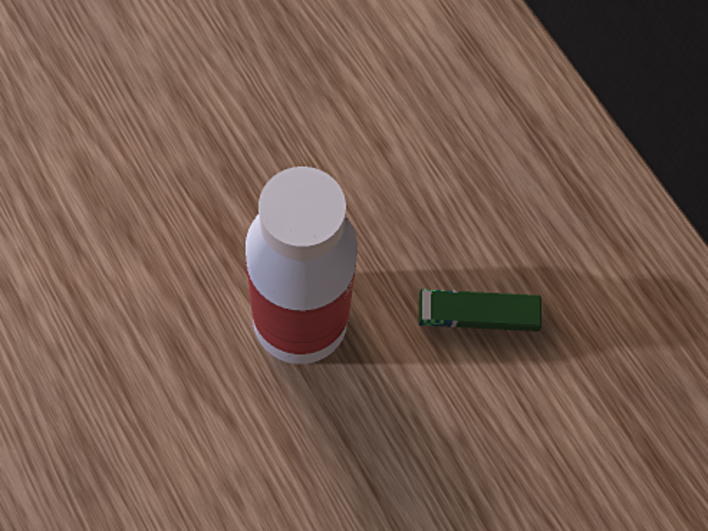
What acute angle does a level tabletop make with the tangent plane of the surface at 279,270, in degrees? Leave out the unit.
71
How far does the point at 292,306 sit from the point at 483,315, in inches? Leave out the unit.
4.3
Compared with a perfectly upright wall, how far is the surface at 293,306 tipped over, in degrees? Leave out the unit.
1
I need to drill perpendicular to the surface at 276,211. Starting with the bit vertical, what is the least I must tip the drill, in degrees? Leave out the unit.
0
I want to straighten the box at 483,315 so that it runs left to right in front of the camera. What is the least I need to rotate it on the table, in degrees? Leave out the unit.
2
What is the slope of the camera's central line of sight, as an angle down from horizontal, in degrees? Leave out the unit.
69
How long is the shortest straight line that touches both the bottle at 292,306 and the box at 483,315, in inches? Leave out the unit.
1.2
